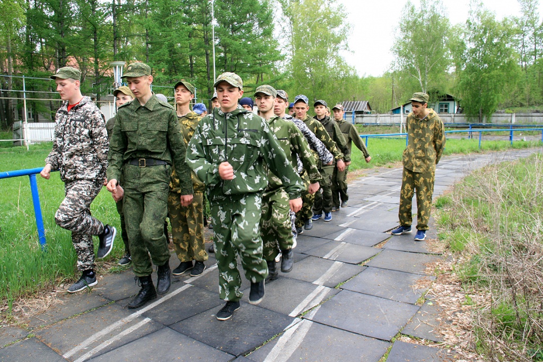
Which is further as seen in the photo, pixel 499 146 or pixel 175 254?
pixel 499 146

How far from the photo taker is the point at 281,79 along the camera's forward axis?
31.2 metres

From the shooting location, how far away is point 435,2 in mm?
47656

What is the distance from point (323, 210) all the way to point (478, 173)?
2.89 metres

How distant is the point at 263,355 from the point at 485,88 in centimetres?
5302

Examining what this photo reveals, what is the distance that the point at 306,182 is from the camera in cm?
541

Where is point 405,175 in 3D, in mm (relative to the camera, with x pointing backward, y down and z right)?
(-6340, -74, 1987)

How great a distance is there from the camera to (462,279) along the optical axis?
429 centimetres

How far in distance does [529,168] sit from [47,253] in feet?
28.0

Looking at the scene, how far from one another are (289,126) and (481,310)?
2591mm

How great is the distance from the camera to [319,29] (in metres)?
41.3

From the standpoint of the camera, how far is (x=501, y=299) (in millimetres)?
3324

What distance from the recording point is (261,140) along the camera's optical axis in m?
3.73

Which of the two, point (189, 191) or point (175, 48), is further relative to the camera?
point (175, 48)

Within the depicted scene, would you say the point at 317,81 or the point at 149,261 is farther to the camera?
the point at 317,81

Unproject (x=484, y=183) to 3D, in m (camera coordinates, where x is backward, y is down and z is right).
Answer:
(-6.38, 0.04, 3.17)

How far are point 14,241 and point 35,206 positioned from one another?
47 centimetres

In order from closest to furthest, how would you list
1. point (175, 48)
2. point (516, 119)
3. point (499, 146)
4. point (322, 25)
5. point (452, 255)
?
point (452, 255)
point (499, 146)
point (175, 48)
point (322, 25)
point (516, 119)

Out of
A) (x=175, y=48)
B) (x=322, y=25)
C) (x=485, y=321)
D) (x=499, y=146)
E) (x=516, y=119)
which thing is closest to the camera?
(x=485, y=321)

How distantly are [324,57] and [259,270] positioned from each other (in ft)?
135

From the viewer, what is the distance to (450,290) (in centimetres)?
416

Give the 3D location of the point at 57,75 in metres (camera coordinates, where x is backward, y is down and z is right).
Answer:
(-4.31, -1.06, -2.15)

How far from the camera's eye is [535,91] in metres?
57.3
